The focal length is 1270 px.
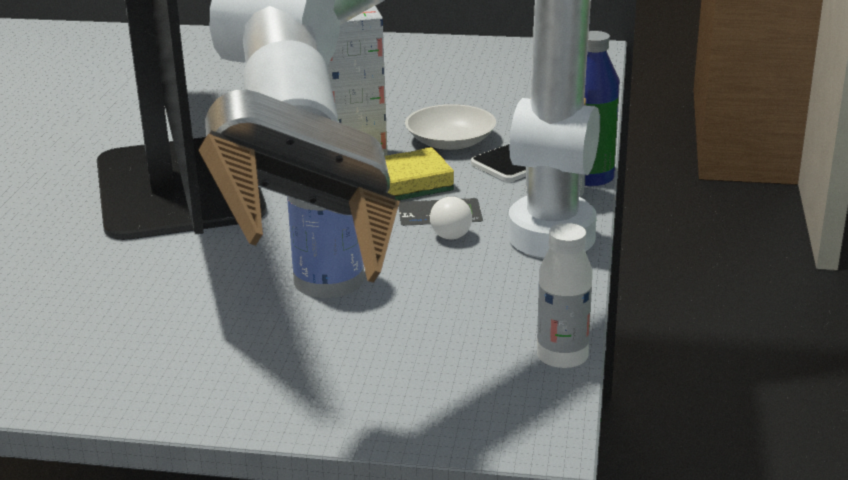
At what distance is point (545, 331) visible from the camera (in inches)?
42.09

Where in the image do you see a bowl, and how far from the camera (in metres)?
(450, 126), 1.523 metres

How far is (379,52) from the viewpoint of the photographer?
4.474ft

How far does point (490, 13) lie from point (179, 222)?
2.230 feet

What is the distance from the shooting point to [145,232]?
1295 millimetres

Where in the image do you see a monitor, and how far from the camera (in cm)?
[125,169], 142.2 cm

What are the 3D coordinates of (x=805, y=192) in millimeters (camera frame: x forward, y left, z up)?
(2653, -800, 100)

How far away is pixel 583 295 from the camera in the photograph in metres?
1.048

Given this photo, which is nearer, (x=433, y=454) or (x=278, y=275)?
(x=433, y=454)

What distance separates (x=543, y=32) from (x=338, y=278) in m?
0.296

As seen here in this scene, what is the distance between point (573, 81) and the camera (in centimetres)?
117.7

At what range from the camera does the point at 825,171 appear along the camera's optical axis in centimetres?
240.8

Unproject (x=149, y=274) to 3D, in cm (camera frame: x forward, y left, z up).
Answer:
(123.2, 26.7, -3.4)

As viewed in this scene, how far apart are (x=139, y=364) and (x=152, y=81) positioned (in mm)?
348

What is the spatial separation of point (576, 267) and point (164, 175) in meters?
0.526

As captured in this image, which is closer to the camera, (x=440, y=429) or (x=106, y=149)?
(x=440, y=429)

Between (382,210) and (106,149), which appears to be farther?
(106,149)

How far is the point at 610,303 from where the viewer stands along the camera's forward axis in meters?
1.998

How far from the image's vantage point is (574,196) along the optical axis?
4.053 feet
